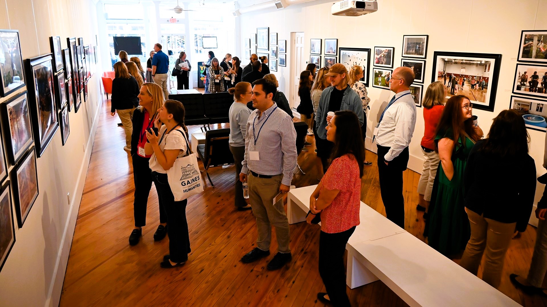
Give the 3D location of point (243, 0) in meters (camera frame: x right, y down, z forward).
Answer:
(-1.15, -5.79, 14.21)

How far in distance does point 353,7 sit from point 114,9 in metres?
13.5

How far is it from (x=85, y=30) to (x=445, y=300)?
940cm

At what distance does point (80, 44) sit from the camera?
703 cm

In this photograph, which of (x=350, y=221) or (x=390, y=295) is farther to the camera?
(x=390, y=295)

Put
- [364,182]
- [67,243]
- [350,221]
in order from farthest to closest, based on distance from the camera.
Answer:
1. [364,182]
2. [67,243]
3. [350,221]

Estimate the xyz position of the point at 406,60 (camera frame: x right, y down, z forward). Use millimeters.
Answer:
(2240, -1565, 6328)

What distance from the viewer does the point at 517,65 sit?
4543 millimetres

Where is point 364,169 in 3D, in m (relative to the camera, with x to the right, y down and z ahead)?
(1.58, 0.28, 6.54)

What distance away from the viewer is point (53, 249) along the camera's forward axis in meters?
3.22

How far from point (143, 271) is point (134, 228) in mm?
738

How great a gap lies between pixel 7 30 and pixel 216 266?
8.32 ft

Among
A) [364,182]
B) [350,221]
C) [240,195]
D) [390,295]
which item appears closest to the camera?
[350,221]

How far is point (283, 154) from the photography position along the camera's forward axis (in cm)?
319

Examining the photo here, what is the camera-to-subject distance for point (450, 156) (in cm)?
344

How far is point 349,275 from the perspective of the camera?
330 cm

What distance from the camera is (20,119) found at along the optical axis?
8.23 feet

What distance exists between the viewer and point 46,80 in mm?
3465

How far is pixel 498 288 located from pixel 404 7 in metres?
4.77

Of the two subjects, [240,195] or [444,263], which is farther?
[240,195]

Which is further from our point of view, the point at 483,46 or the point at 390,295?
the point at 483,46

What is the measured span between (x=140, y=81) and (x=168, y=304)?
5403 millimetres

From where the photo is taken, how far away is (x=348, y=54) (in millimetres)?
7930
